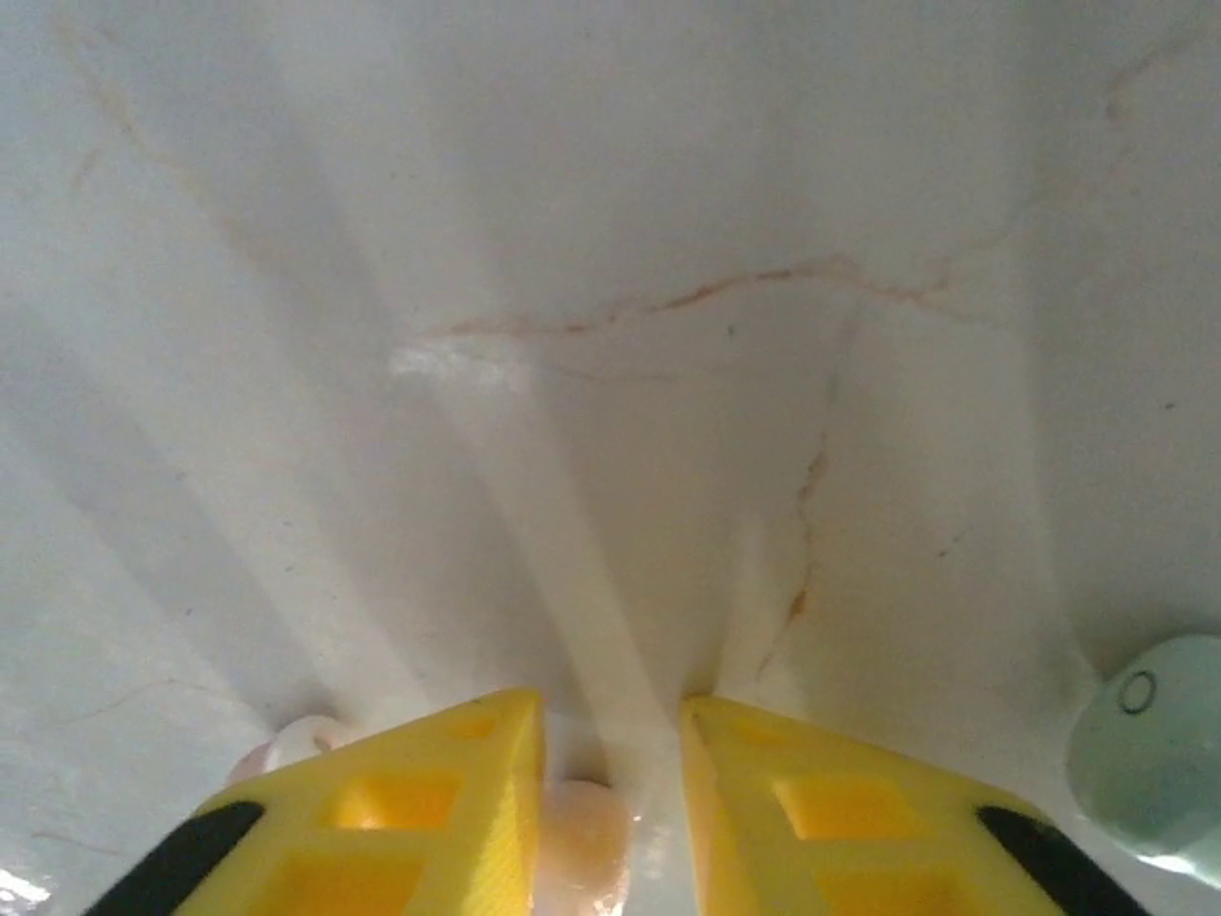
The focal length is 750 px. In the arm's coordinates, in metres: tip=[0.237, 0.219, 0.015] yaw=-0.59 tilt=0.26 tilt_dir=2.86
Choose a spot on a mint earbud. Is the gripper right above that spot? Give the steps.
Mint earbud: at (1155, 754)
Where the gripper would land: (618, 724)
Offset right in the image ≈ 0.049 m
Offset up in the image ≈ 0.024 m (measured parallel to the ground, though from here the point appears below the landing spot)
Image right, in the arm's axes = (cos(yaw), sin(yaw)) = (cos(-0.59), sin(-0.59)) = (0.831, -0.556)
Image up, in the arm's axes = (-sin(yaw), cos(yaw)) = (0.556, 0.831)
Move = offset right × image right + offset up × image up = 0.049 × (0.831, -0.556) + 0.024 × (0.556, 0.831) = (0.054, -0.007) m
New position = tip + move = (0.237, 0.219) + (0.054, -0.007) = (0.291, 0.212) m
Distance to move = √(0.054² + (-0.007)²) = 0.054 m
Lined up (within 0.02 m)? 0.054 ≥ 0.02, so no
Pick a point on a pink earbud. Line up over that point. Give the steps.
Pink earbud: at (584, 840)
Where the gripper would land: (618, 724)
Offset right in the image ≈ -0.002 m
Offset up in the image ≈ -0.012 m
Image right, in the arm's axes = (cos(yaw), sin(yaw)) = (cos(-0.59), sin(-0.59)) = (0.831, -0.556)
Image up, in the arm's axes = (-sin(yaw), cos(yaw)) = (0.556, 0.831)
Move = offset right × image right + offset up × image up = -0.002 × (0.831, -0.556) + (-0.012) × (0.556, 0.831) = (-0.008, -0.009) m
New position = tip + move = (0.237, 0.219) + (-0.008, -0.009) = (0.229, 0.210) m
Distance to move = √((-0.008)² + (-0.009)²) = 0.012 m
Lined up before moving (within 0.02 m)? 0.012 < 0.02, so yes
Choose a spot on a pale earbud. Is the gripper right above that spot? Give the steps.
Pale earbud: at (306, 735)
Where the gripper would land: (618, 724)
Offset right in the image ≈ -0.046 m
Offset up in the image ≈ -0.014 m
Image right, in the arm's axes = (cos(yaw), sin(yaw)) = (cos(-0.59), sin(-0.59)) = (0.831, -0.556)
Image up, in the arm's axes = (-sin(yaw), cos(yaw)) = (0.556, 0.831)
Move = offset right × image right + offset up × image up = -0.046 × (0.831, -0.556) + (-0.014) × (0.556, 0.831) = (-0.046, 0.014) m
New position = tip + move = (0.237, 0.219) + (-0.046, 0.014) = (0.191, 0.233) m
Distance to move = √((-0.046)² + 0.014²) = 0.048 m
Lined up (within 0.02 m)? 0.048 ≥ 0.02, so no
